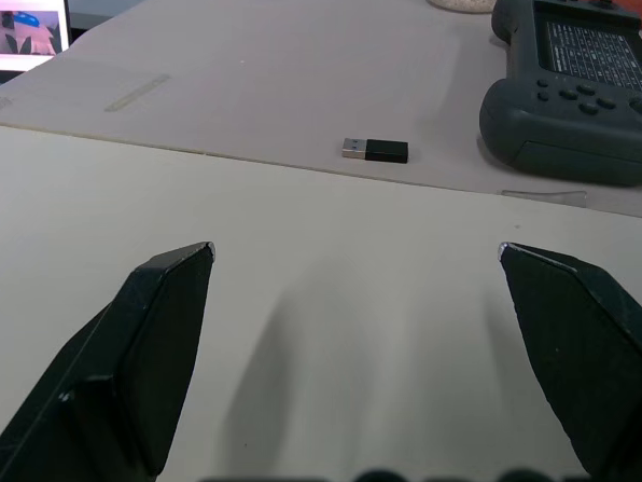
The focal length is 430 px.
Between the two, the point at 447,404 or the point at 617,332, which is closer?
the point at 617,332

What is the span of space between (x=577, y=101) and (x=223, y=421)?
0.193 m

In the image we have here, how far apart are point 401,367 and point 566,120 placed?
0.131 m

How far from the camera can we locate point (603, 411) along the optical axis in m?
0.067

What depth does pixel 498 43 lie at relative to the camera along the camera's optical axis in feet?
1.108

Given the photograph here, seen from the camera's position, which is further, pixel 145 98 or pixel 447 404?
pixel 145 98

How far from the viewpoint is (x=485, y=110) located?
0.666 feet

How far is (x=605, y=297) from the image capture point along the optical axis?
6.9cm

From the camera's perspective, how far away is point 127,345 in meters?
0.061

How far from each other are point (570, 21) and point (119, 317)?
1.137ft

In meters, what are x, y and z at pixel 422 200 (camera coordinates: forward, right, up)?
(0.188, 0.045, 0.018)

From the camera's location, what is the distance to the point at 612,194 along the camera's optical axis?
0.191 meters

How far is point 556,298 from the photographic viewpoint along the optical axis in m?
0.081

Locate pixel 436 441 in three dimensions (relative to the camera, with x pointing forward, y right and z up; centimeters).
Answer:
(11.3, 3.1, -5.3)

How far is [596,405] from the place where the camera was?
0.069 metres

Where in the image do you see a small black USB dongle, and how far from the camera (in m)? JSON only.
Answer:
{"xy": [374, 149], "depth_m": 0.211}

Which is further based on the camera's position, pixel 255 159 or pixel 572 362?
pixel 255 159

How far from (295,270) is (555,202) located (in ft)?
0.403
